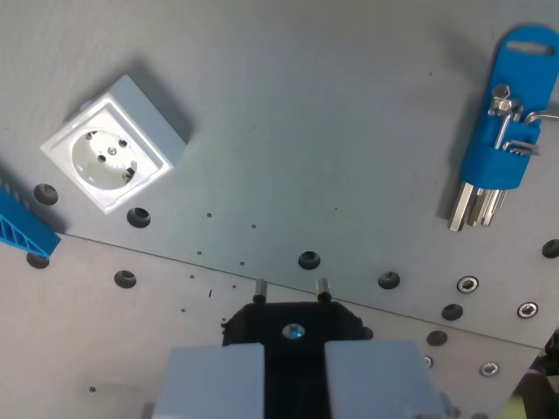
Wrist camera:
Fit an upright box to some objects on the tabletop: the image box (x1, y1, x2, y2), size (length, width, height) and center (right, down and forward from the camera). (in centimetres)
white power socket: [41, 75, 186, 214]; [6.1, 6.0, 5.1]; [-10.7, -4.5, 36.1] cm

